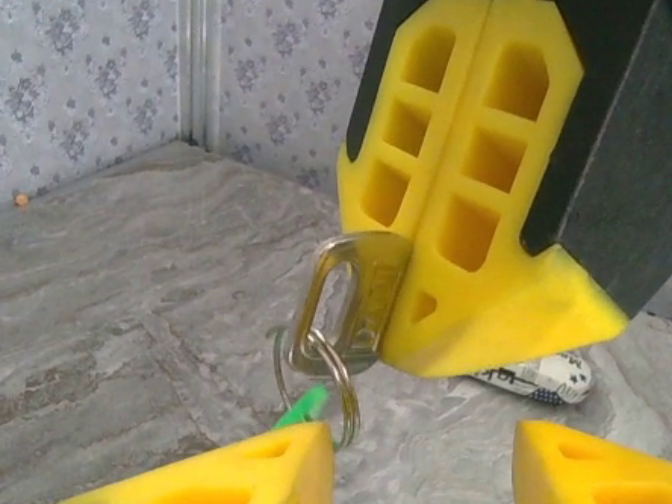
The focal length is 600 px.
- how far to strafe and how far to raise or lower to aim at the silvery oblong clasp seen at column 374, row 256
Report lengths in metres.
- To center the silvery oblong clasp on the tool axis, the gripper moves 0.008m to the left and 0.028m up.
- By how much should the gripper move forward to bring its tips level with the silvery oblong clasp in metres?
- The approach-axis offset between the TCP and the silvery oblong clasp is 0.013m.
